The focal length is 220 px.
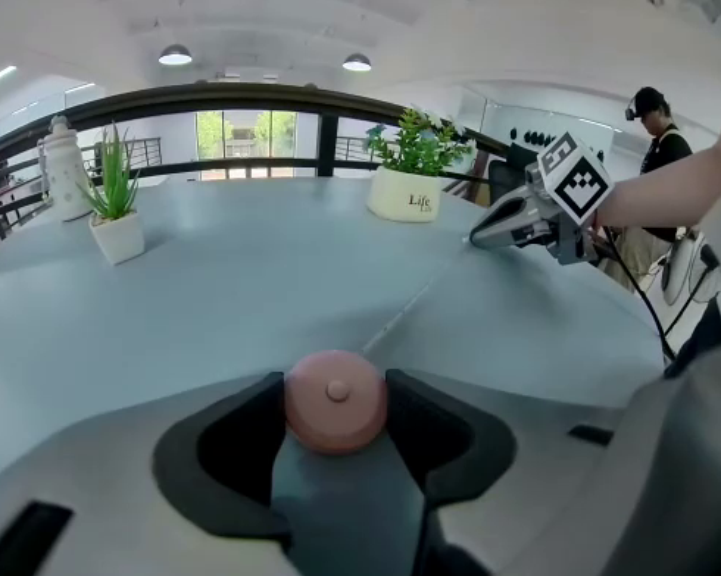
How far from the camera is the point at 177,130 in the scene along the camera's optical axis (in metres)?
3.507

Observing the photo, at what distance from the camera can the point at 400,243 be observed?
0.281m

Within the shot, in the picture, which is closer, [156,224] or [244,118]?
[156,224]

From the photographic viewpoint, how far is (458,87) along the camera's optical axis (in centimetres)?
297.6

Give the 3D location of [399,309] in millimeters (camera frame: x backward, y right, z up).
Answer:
(-178, 31, -17)

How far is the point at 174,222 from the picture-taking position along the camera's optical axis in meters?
0.238

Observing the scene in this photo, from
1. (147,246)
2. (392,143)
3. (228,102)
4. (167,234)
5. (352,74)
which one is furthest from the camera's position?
(352,74)

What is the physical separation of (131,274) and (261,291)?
13.6 centimetres

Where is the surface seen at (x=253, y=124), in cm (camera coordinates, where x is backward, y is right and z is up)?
(-428.4, -258.2, 409.0)

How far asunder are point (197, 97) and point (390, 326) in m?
0.707

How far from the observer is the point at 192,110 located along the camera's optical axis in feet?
1.267

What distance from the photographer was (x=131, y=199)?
5.70 inches

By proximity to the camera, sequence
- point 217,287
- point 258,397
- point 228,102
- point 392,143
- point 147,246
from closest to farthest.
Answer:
1. point 258,397
2. point 217,287
3. point 147,246
4. point 392,143
5. point 228,102

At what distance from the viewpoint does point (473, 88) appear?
3.248m

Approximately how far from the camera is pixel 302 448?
3.52 inches

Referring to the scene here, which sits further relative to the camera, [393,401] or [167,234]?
[167,234]

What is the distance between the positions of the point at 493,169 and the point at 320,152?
1.006 m

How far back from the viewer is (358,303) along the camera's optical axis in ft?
0.574

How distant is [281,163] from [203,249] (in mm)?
553

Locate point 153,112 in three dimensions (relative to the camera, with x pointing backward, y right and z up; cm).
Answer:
(-33.0, -53.5, 46.1)

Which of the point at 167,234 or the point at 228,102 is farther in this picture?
the point at 228,102

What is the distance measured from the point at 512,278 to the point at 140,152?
254.11 inches

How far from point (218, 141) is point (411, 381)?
6.524 metres
